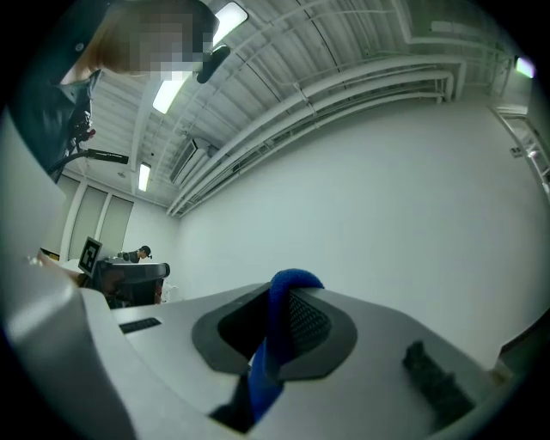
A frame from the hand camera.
The spot at pixel column 364, row 295 or the spot at pixel column 290, row 100, farther from camera? Tell me briefly.
The spot at pixel column 290, row 100, it's more distant.

distance camera the spot at pixel column 394, row 174
Tell me briefly.
About 28.3 inches.

How much more remote from the camera is the spot at pixel column 311, row 124 than the spot at pixel column 385, row 168? Tell me briefly.
That's about 13.7 inches.

